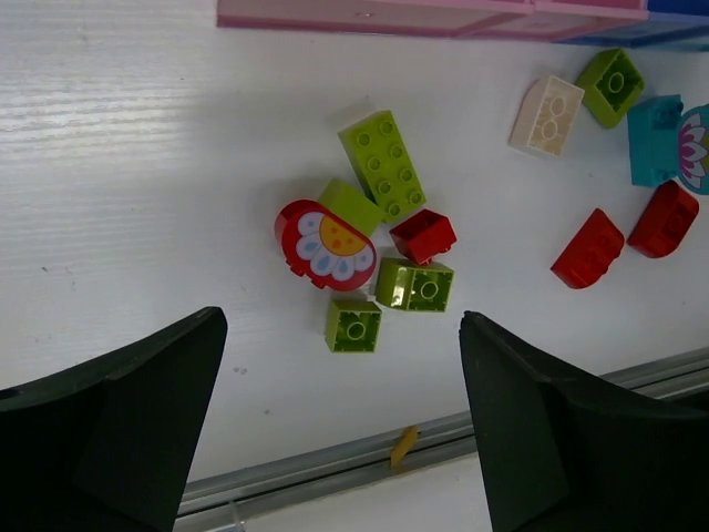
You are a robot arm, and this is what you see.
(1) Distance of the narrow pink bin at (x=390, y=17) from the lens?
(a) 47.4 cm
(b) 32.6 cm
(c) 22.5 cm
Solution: c
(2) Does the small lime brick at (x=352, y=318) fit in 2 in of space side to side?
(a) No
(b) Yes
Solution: b
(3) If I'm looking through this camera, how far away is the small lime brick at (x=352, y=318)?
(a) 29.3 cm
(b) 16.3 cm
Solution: a
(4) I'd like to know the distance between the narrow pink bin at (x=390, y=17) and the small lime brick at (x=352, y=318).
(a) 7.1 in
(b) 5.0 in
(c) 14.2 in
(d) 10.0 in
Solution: a
